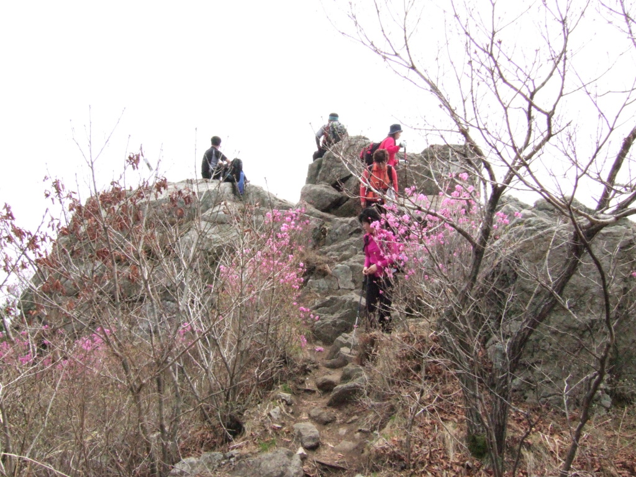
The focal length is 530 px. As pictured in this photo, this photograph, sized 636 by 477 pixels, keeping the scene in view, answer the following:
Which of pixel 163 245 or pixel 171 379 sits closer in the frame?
pixel 171 379

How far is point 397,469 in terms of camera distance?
5.11 metres

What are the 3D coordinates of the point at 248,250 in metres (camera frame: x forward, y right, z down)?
(5.61, -0.74, 0.13)

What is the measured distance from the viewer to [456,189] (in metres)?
7.10

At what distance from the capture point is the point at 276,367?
6844 millimetres

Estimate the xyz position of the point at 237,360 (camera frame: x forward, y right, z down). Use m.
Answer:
(5.83, -0.89, 1.35)

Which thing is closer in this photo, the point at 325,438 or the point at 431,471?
the point at 431,471

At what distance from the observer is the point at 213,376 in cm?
552

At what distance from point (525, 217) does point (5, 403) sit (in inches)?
253

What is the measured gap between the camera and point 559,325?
581 centimetres

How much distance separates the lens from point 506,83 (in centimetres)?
424

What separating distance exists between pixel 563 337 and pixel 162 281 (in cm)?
429

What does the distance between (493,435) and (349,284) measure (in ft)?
20.2

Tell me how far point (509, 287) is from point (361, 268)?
15.3 feet

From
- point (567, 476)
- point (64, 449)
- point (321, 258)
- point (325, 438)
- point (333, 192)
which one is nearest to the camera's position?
point (567, 476)

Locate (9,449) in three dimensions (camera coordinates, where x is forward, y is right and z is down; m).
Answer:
(4.20, -2.46, 1.68)

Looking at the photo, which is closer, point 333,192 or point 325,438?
point 325,438

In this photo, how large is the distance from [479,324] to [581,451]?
56.9 inches

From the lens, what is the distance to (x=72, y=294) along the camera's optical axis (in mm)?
10086

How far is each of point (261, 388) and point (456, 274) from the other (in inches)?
117

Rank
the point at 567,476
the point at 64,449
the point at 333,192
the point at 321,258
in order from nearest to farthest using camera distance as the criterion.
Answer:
the point at 567,476 < the point at 64,449 < the point at 321,258 < the point at 333,192

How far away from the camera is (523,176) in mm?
3572

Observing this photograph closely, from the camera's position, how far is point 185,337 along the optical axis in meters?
5.91
